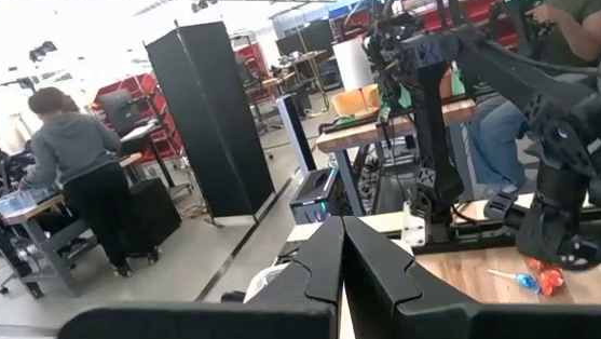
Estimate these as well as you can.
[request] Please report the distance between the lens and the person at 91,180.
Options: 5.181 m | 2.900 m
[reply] 2.900 m
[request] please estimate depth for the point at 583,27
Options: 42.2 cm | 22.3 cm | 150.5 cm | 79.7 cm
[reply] 150.5 cm
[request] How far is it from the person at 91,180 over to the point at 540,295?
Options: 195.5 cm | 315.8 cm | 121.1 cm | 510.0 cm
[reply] 315.8 cm
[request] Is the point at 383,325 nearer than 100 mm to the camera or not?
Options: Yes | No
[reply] Yes
